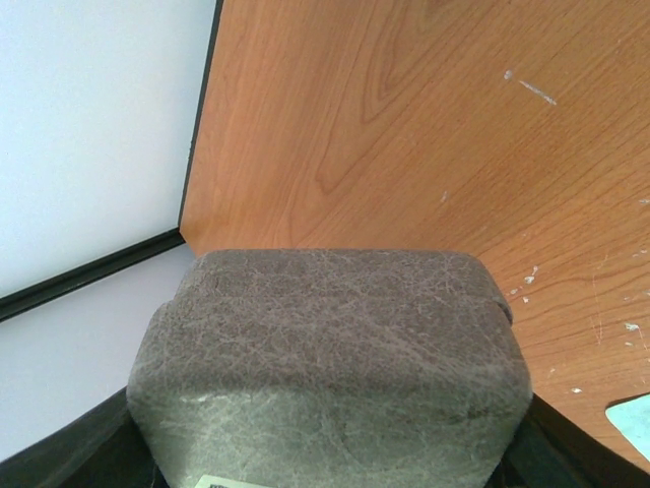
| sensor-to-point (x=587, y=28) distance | 7 inches |
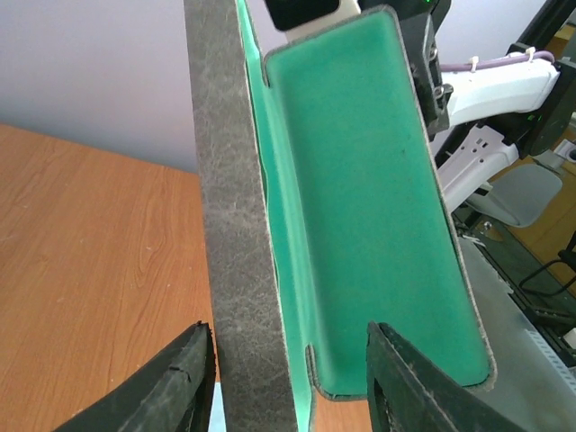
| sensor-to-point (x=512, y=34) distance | 28 inches |
